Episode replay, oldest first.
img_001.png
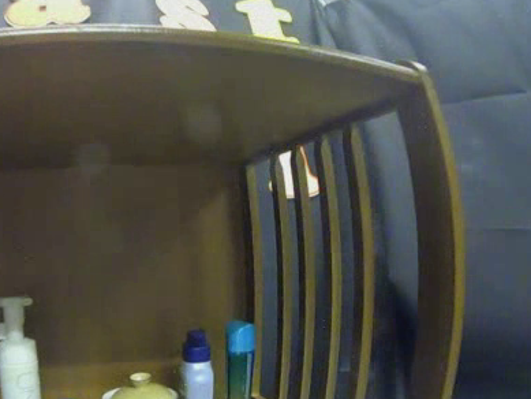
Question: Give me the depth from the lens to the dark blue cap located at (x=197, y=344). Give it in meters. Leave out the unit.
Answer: 0.444

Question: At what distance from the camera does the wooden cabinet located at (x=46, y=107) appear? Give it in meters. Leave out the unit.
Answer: 0.306

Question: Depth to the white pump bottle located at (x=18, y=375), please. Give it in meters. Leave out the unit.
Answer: 0.356

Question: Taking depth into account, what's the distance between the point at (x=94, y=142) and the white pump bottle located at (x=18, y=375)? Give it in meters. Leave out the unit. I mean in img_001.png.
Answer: 0.284

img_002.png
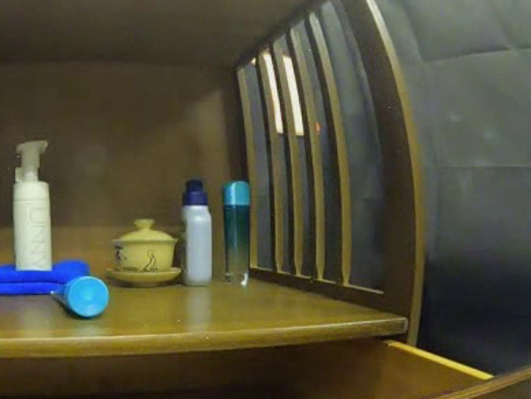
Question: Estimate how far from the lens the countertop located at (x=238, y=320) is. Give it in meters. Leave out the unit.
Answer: 0.320

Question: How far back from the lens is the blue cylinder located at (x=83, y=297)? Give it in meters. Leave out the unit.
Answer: 0.296

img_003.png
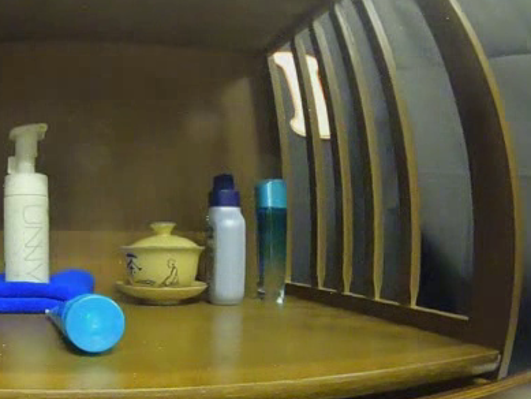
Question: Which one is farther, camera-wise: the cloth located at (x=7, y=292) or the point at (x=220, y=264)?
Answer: point at (x=220, y=264)

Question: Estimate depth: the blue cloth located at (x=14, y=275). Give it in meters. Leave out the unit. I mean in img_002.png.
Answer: 0.395

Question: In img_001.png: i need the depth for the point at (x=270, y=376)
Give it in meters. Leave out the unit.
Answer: 0.540

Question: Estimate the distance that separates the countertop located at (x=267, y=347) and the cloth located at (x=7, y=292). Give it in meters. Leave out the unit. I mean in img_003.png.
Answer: 0.217

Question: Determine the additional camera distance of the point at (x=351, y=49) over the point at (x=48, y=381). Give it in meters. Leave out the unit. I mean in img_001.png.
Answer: 0.993

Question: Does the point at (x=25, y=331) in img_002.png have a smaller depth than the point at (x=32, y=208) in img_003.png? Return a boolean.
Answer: true

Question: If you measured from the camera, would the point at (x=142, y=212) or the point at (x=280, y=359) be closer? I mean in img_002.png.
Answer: point at (x=280, y=359)

